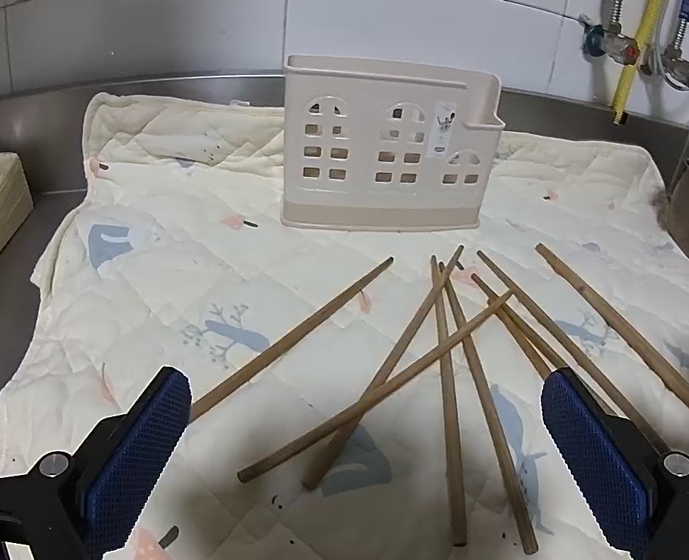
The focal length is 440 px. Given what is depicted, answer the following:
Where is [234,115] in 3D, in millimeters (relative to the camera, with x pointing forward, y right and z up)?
(393, -108, 158)

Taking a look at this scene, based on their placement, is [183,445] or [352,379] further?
[352,379]

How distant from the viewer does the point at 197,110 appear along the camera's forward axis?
1.261 feet

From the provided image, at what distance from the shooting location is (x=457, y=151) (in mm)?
355

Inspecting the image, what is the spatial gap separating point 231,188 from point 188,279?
134 millimetres

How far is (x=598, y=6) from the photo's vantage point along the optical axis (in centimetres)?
40.1

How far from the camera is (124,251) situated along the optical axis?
32.6cm

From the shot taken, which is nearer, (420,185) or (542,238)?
(420,185)

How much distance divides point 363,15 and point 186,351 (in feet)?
1.200

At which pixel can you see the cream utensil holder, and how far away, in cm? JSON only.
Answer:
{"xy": [387, 146], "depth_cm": 34.3}

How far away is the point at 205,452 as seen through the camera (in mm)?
211

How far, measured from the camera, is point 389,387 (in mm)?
256

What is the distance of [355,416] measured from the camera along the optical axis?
23.9cm

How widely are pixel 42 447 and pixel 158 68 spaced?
377mm

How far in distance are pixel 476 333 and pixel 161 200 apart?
30.3 centimetres

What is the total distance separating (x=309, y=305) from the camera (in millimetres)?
310

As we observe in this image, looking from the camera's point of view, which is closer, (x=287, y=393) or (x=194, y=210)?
(x=287, y=393)

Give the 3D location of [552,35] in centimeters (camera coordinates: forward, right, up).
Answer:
(42.6, 25.2, 29.6)
